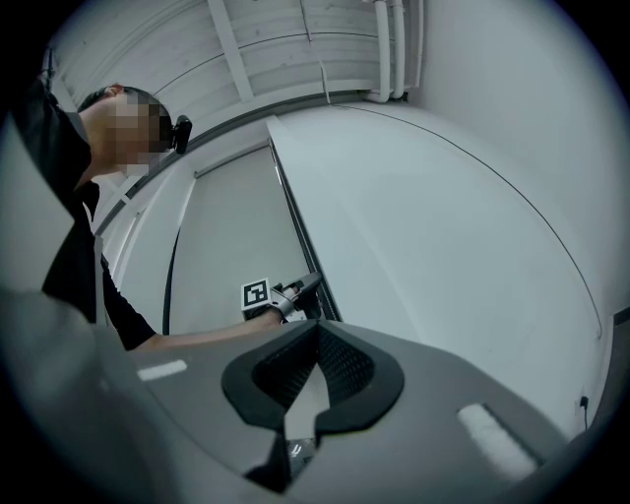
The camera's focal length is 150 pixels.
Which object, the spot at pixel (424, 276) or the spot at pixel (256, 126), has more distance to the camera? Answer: That would be the spot at pixel (256, 126).
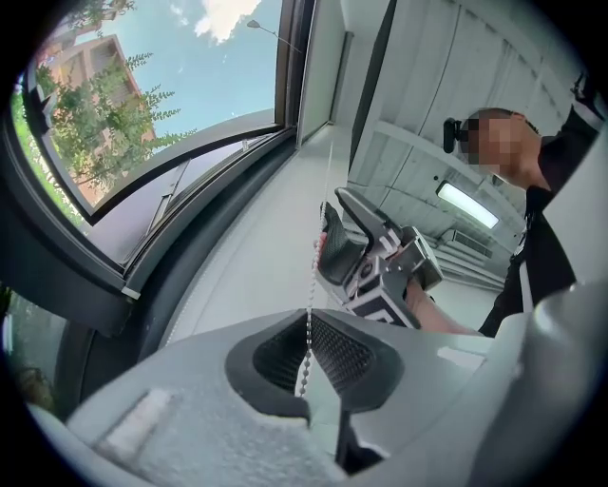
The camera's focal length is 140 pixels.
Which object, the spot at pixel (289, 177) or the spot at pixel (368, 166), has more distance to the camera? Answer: That would be the spot at pixel (368, 166).
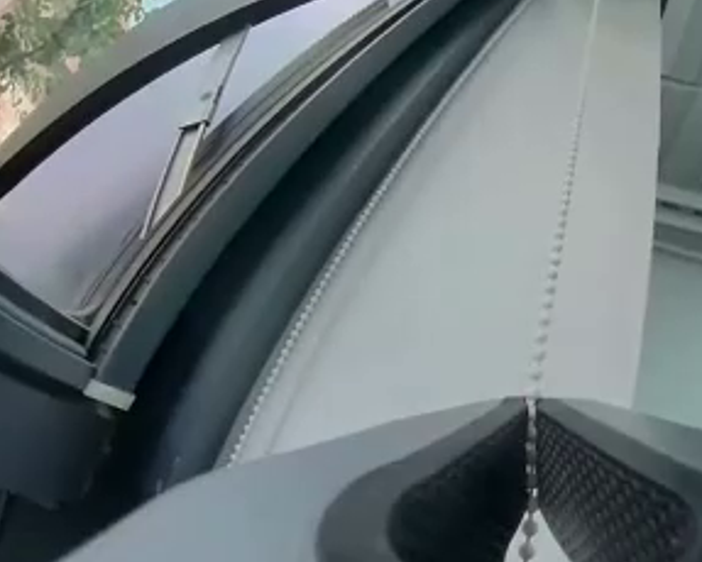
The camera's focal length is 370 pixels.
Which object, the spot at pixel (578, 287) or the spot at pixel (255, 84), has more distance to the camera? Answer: That would be the spot at pixel (255, 84).
